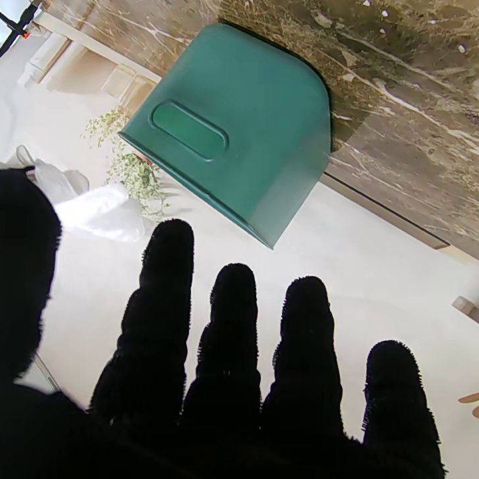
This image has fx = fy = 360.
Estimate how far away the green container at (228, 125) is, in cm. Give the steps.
Real size ≈ 14.4 cm
Edges: (195, 191), (293, 57)
Size in the image = √((293 - 195)² + (191 - 57)²) = 166 px
Distance = focal length × real size / size in the image = 360 × 14.4 / 166 = 31.2 cm
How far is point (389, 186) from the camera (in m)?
0.434
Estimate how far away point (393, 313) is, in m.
0.562
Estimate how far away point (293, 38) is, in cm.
29.5
